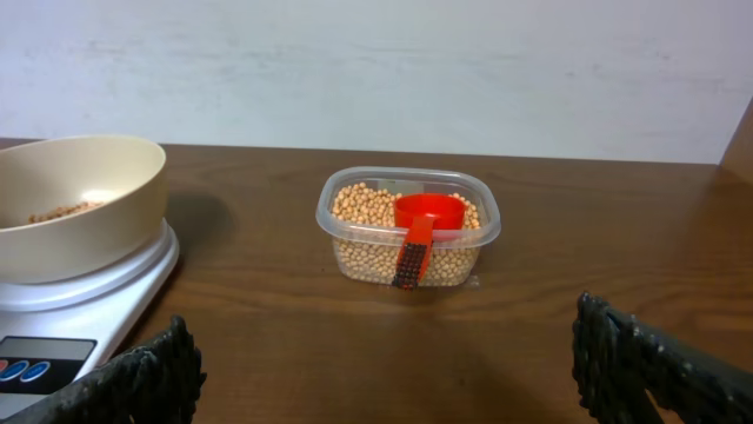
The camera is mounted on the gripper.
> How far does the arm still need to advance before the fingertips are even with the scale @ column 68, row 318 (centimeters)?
14.7 centimeters.
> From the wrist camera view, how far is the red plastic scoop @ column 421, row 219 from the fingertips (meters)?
Estimated at 0.220 meters.
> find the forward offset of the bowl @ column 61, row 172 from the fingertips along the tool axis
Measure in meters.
Approx. 0.274 meters.
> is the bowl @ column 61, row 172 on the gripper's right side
no
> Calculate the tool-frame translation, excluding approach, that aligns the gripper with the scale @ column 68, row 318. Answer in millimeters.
The gripper should go 225 millimeters to the left and 117 millimeters down.
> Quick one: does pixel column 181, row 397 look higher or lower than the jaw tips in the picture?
Pixel column 181, row 397 is lower in the picture.
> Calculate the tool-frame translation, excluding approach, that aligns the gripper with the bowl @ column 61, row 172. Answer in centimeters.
The in-plane displacement from the gripper axis to the bowl @ column 61, row 172 amounts to 30.3 centimeters to the left and 4.8 centimeters down.
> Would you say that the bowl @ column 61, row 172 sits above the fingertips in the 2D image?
Yes.
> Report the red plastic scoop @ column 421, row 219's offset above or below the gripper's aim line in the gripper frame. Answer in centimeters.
Go 6.5 centimeters down.
